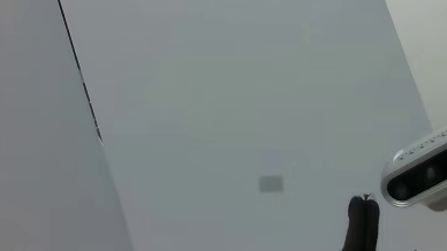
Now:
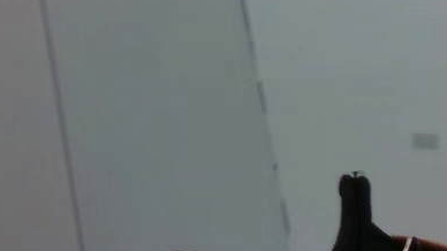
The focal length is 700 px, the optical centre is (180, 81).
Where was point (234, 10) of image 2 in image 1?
[65, 69]
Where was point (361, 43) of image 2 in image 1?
[197, 91]
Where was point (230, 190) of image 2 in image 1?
out of view
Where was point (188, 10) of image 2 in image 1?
[14, 76]
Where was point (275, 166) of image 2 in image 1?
[126, 228]
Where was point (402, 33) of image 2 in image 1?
[236, 78]
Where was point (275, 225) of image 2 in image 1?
out of view
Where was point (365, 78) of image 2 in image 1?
[206, 126]
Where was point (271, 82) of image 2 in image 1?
[112, 140]
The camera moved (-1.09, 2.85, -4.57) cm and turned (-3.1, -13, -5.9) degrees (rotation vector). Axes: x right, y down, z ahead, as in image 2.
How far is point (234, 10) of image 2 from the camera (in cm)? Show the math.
In image 1: (65, 69)
Lens distortion: small
Corrected for the turn = (65, 69) rotated by (3.1, 13, 5.9) degrees = (228, 28)
Disparity in y = 28 - 10 = 18 px
Pixels from centre = 28 - 81 = -53 px
Depth = (focal length × move down - pixels from centre × move ahead) / disparity = (700 × 2.85 - (-53) × (-4.57)) / 18 = (1995 - 242.21) / 18 = 1752.79 / 18 = 97.4 cm
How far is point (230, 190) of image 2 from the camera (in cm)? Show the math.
In image 1: out of view, so can't triangulate
Estimated depth ≈ 85.8 cm
